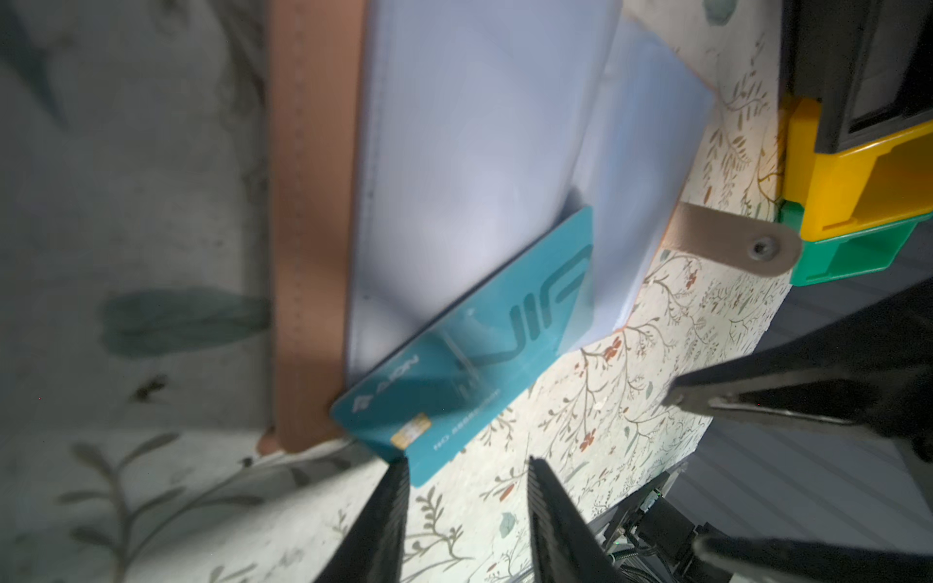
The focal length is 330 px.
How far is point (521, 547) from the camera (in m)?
0.22
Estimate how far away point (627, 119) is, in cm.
9.4
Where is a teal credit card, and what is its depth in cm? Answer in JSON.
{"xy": [435, 393], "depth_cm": 8.7}
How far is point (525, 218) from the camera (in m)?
0.08
